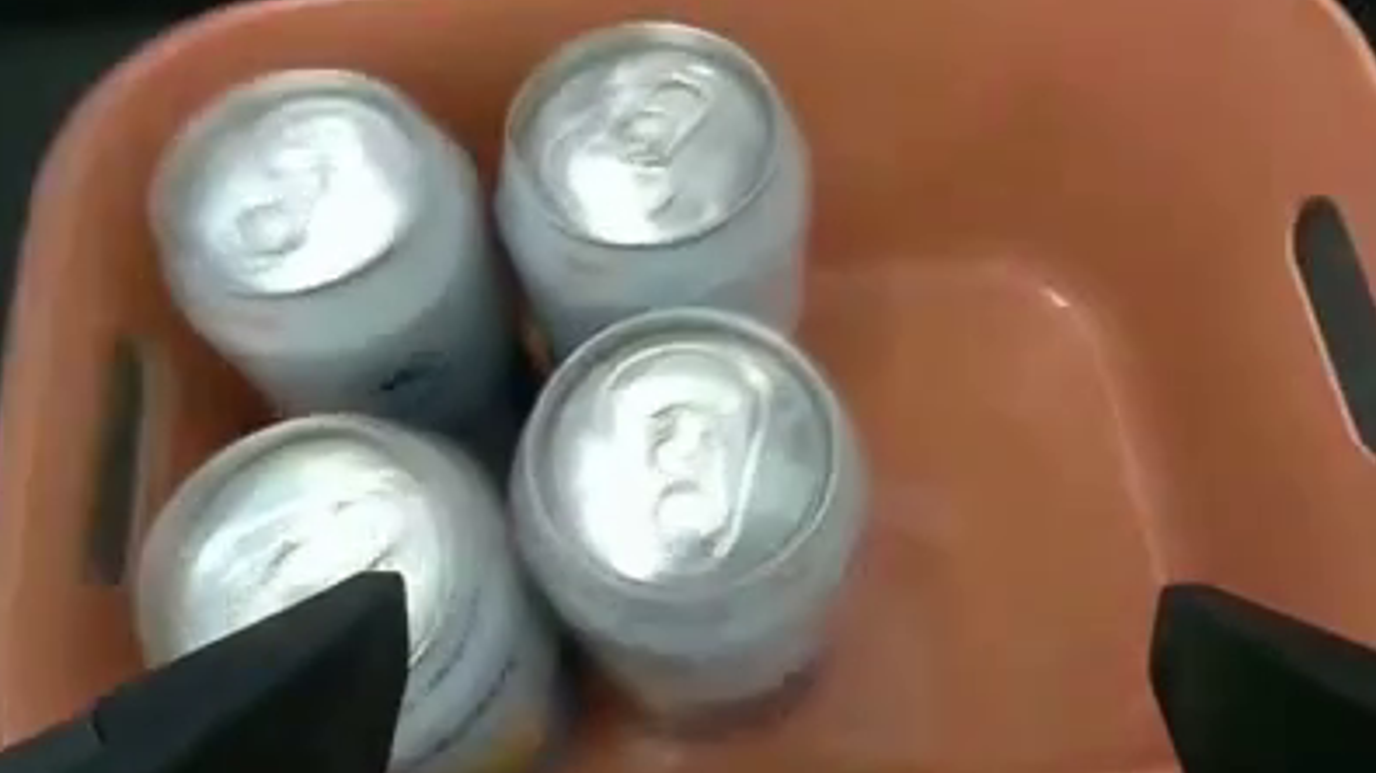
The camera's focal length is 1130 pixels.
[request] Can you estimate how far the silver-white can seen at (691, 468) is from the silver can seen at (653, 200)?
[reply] 5.4 cm
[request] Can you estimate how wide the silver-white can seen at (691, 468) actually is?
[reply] 7.0 cm
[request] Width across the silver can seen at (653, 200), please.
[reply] 6.1 cm
